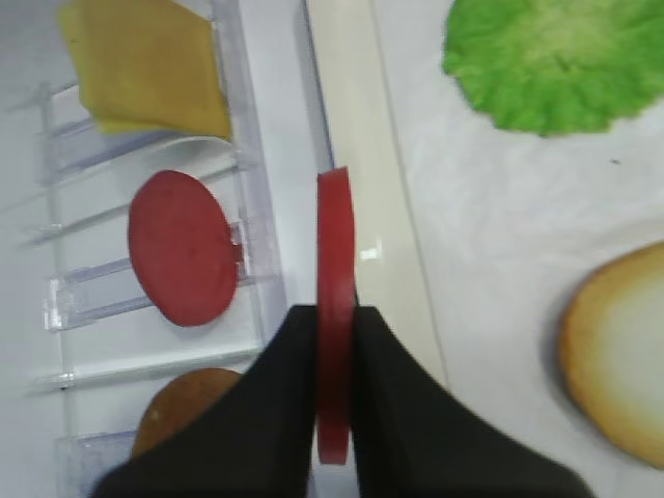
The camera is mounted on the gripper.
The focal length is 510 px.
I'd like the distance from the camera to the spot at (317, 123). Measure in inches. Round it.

Maybe 12 in.

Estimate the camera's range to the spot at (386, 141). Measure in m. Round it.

It's about 0.28 m away.

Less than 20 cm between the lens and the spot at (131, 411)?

No.

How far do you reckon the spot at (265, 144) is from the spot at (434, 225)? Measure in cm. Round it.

The distance is about 12 cm.

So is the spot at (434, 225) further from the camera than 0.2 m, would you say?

Yes.

